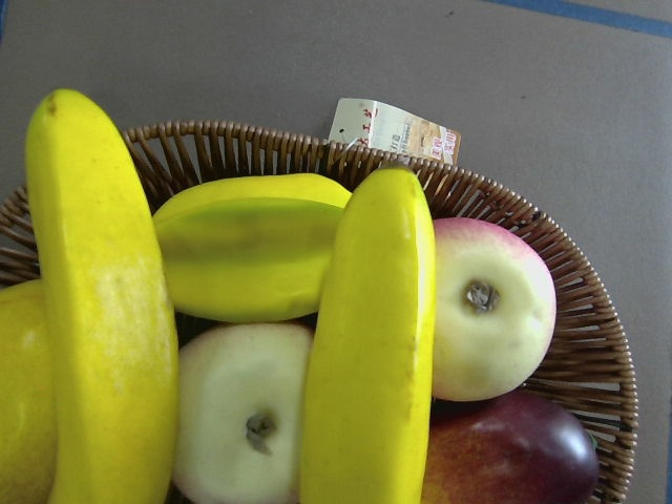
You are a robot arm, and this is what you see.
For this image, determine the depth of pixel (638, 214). 28.6cm.
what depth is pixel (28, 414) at 16.4cm.
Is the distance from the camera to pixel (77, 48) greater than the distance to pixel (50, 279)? Yes.
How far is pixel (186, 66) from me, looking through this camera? 26.4cm.
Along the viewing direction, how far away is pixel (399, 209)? 16.6cm.
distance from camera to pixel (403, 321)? 15.2cm.
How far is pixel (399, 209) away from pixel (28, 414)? 14.4cm.
